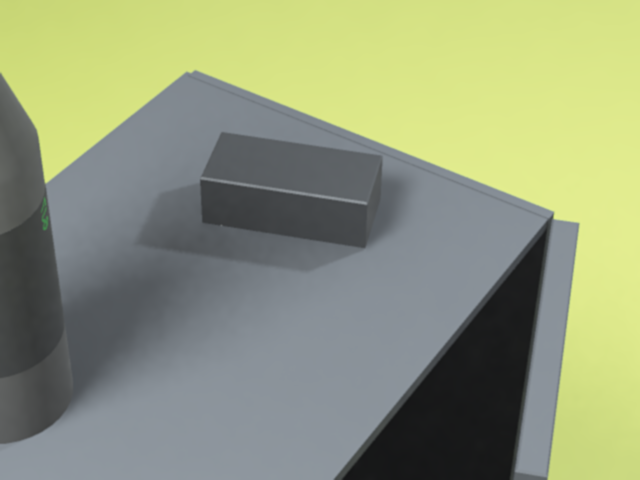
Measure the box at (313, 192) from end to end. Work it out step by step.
Real span ~ 8.9 cm
Edge pixels: (202, 175), (378, 202)
Span in the image = sqrt((378 - 202)**2 + (202 - 175)**2) = 178 px
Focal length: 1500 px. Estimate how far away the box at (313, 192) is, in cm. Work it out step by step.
Distance from the camera = focal length * real span / span in the image = 1500 * 8.9 / 178 = 75.0 cm
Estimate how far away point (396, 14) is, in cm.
190.5
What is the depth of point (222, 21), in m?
1.887
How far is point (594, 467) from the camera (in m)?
1.344
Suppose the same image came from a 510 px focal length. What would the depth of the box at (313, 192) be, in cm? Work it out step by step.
Distance from the camera = focal length * real span / span in the image = 510 * 8.9 / 178 = 25.5 cm
